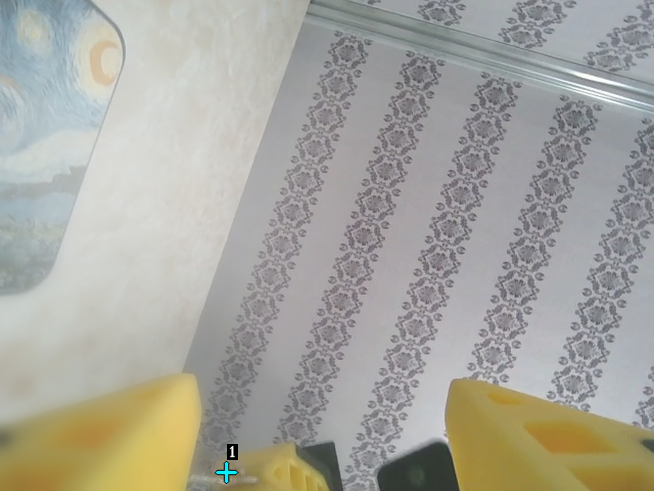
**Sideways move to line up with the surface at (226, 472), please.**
left: 3.4 centimetres

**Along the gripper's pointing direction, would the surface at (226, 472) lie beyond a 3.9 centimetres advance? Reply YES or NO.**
NO

